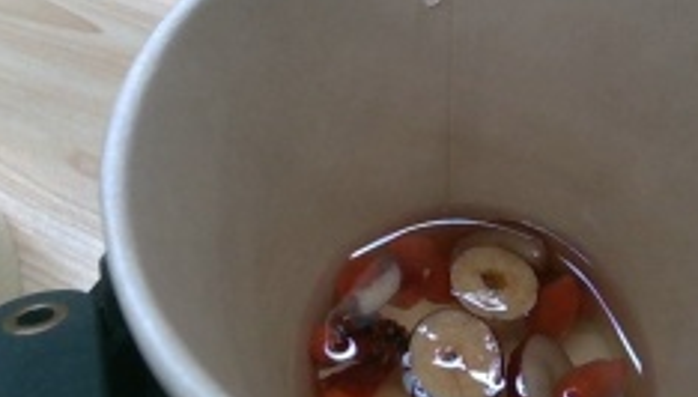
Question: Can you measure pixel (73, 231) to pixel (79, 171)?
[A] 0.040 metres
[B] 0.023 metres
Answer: B

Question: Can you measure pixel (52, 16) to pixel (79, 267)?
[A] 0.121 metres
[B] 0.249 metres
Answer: A

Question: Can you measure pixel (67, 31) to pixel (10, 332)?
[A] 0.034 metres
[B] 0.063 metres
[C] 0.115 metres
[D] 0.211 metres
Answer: D

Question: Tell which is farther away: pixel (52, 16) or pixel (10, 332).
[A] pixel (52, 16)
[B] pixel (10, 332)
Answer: A

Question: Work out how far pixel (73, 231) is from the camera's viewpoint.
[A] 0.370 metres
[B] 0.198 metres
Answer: B

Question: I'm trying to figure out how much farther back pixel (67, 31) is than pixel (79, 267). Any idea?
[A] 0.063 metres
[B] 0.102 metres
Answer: A

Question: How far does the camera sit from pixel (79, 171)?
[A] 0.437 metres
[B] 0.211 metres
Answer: B

